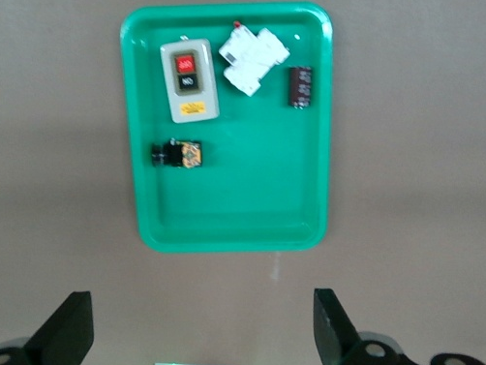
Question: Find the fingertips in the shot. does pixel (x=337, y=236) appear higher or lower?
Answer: Higher

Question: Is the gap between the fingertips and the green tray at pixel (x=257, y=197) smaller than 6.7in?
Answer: No

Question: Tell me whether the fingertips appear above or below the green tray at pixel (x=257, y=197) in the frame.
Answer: Below

